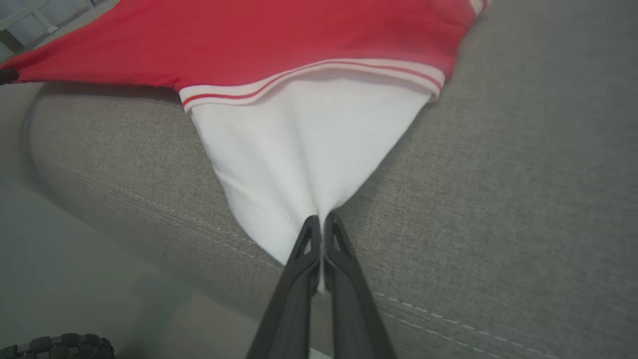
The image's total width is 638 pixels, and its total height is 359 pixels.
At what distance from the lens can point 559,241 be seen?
0.100 metres

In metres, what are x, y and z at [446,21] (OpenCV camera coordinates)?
(0.090, -0.125, 0.168)

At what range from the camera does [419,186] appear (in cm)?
12.2

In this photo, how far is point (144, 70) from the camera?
198 mm

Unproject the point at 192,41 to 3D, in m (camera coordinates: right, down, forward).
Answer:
(-0.115, -0.144, 0.220)

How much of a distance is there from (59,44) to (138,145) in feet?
0.723

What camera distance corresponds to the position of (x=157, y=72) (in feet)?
0.636

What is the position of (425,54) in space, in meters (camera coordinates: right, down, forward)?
(0.069, -0.094, 0.156)

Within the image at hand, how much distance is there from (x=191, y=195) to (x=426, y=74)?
15.8cm

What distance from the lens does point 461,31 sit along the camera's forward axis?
165 millimetres

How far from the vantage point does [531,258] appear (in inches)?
3.96

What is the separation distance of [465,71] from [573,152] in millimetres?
73

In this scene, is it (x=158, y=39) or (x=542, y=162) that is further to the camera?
(x=158, y=39)

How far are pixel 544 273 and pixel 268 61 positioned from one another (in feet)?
0.667

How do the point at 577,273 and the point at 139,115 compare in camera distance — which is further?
the point at 139,115

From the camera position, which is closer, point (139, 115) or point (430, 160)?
point (430, 160)

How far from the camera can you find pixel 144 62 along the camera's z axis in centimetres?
20.6

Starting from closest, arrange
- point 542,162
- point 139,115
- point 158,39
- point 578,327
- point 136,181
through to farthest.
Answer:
point 578,327 < point 542,162 < point 136,181 < point 139,115 < point 158,39

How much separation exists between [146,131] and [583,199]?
0.265 meters

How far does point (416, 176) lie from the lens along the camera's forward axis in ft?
0.407

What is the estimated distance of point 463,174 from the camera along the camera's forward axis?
0.393 ft

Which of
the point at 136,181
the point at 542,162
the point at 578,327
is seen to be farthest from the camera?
the point at 136,181

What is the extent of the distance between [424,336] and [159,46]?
30.0 cm
